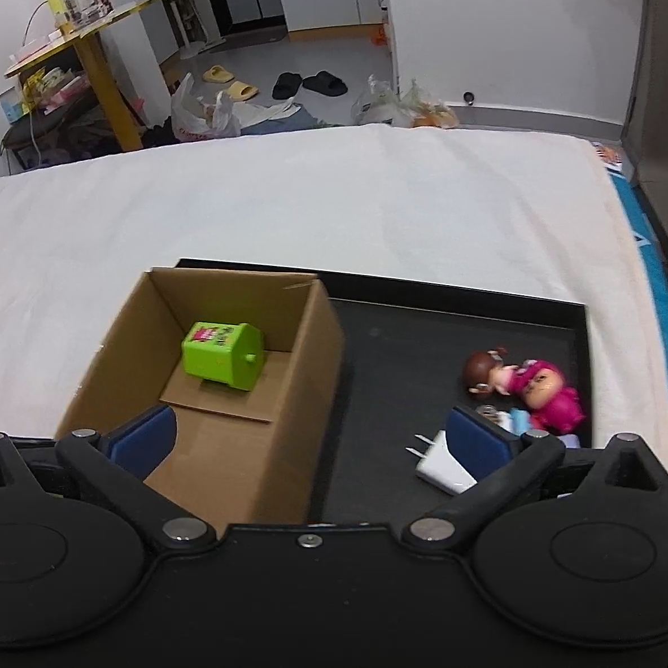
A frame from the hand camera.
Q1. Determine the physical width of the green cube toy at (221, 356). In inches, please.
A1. Approx. 2 in

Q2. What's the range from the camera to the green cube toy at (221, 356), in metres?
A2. Approx. 0.32 m

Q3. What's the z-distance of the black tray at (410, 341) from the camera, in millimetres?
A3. Approx. 355 mm

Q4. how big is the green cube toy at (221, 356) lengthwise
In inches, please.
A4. Approx. 3 in

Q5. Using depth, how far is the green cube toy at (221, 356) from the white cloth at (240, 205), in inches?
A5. Approx. 11 in

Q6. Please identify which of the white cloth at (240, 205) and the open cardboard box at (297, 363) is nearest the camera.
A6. The open cardboard box

